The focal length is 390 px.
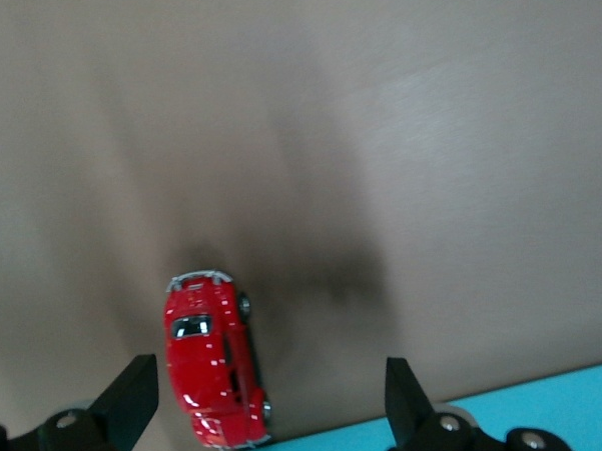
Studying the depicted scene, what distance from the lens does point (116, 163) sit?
0.221 m

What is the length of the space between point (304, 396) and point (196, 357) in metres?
0.077

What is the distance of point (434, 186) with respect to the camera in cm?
20.4

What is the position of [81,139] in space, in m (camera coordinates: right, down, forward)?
(-0.126, -0.049, 0.221)

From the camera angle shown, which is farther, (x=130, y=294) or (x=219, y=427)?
(x=130, y=294)

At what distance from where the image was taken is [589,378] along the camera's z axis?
0.208 metres

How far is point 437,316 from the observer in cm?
21.6

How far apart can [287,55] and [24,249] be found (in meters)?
0.199

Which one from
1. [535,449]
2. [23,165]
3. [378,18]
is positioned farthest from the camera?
[23,165]

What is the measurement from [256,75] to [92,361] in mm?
206

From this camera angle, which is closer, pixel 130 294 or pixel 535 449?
pixel 535 449

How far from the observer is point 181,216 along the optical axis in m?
0.223

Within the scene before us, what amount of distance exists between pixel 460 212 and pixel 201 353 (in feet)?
0.502

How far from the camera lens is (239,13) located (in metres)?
0.198

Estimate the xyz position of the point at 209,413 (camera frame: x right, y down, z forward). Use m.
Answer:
(-0.048, 0.099, 0.203)

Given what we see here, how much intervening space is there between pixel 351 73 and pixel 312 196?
0.218 ft

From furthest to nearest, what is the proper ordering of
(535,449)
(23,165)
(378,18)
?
1. (23,165)
2. (378,18)
3. (535,449)

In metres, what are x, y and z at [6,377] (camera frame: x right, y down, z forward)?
(-0.199, 0.103, 0.259)

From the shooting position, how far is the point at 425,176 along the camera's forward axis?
203 millimetres

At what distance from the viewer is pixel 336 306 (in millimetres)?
222

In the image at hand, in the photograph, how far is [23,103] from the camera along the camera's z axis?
22.1cm

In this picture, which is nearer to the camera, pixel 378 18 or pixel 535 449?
pixel 535 449

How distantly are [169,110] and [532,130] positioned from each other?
0.190 m
